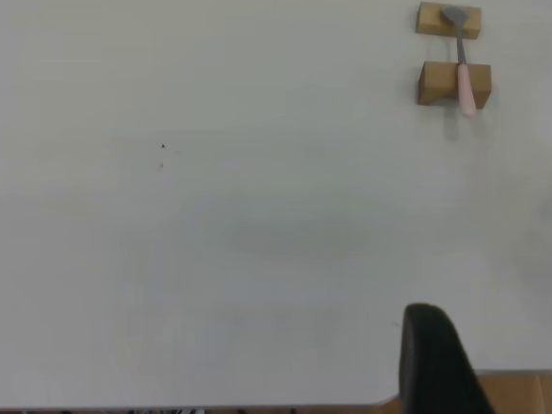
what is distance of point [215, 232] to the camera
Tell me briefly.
0.513 m.
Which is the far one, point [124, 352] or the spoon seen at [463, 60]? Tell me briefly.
It's the spoon seen at [463, 60].
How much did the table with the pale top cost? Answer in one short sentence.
The photo doesn't show what the table cost, so I can't tell.
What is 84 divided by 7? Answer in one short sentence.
84 divided by 7 is 12.
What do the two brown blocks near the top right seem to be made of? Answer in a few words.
Wood or cardboard
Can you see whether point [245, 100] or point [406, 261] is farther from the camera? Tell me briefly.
The more distant is point [245, 100].
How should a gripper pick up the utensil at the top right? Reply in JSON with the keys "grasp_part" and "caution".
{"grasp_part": "the handle", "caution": "lift gently so the supports underneath aren't knocked over"}
